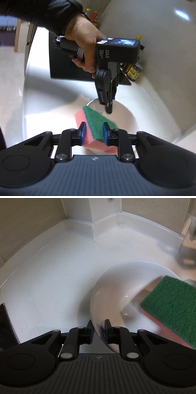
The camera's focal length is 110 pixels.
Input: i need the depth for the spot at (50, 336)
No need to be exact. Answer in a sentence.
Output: That's 9 centimeters.
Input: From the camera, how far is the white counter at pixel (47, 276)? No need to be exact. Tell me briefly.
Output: Around 28 centimeters.
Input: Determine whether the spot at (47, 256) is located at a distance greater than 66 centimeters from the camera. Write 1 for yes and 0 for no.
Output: 0
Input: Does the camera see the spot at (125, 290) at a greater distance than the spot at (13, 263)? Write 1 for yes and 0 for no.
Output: 0
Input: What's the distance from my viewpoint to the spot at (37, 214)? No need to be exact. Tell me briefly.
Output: Roughly 26 centimeters.
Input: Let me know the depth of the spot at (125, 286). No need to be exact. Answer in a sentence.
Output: It's 20 centimeters away.
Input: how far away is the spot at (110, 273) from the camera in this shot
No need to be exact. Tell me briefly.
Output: Roughly 17 centimeters from the viewpoint.
